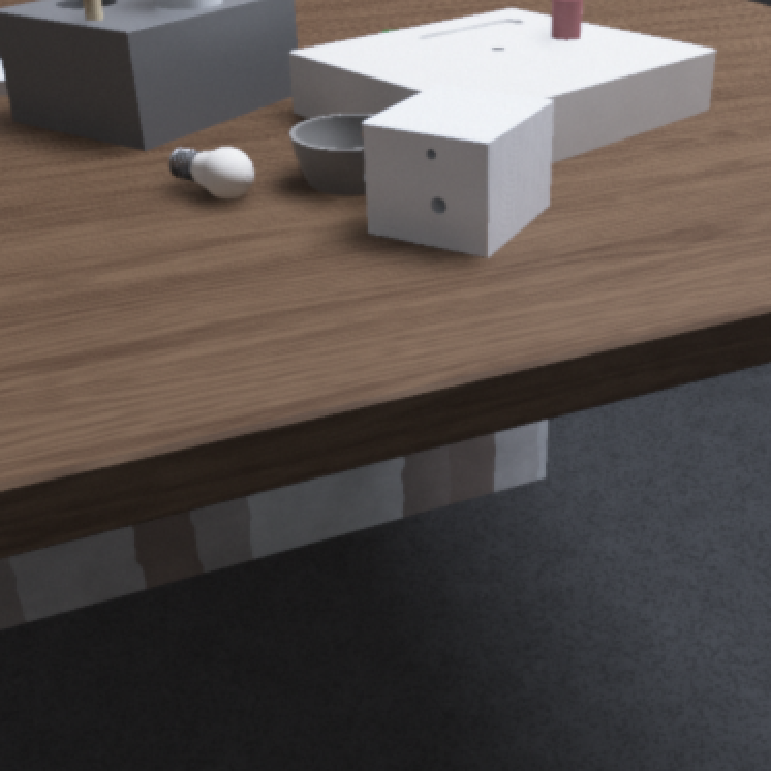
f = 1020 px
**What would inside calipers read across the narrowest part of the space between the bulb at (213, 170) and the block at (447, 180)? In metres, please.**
0.079 m

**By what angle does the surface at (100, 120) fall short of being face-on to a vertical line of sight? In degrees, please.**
90°

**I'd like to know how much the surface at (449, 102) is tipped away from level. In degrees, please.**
0°

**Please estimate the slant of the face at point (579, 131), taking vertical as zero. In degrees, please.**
0°

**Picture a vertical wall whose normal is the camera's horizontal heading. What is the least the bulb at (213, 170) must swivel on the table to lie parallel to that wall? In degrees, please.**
33°

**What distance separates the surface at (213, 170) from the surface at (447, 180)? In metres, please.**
0.138 m

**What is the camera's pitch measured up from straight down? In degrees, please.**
59°

